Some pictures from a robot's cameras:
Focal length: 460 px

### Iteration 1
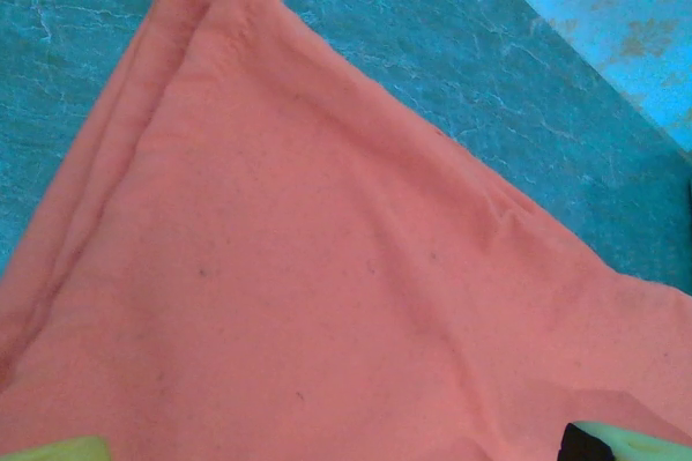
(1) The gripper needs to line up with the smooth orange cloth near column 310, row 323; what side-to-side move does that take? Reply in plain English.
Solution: Roughly 0.4 inches to the left for the smooth orange cloth near column 310, row 323.
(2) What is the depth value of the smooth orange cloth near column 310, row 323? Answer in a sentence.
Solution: It's roughly 8.8 inches from the lens.

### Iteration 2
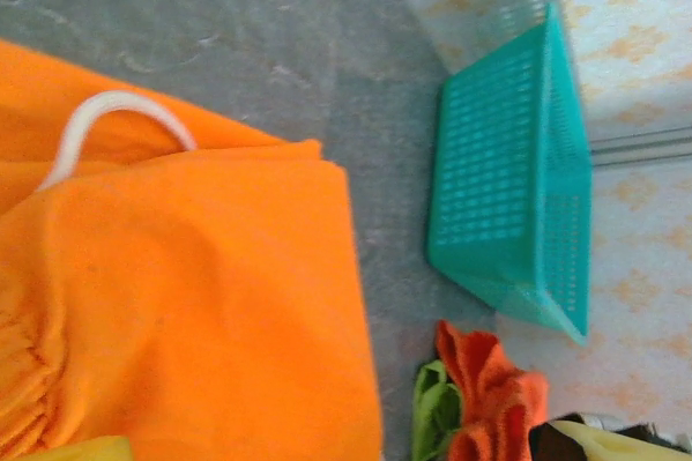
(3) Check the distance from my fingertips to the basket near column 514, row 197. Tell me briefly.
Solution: Something like 12.4 inches.
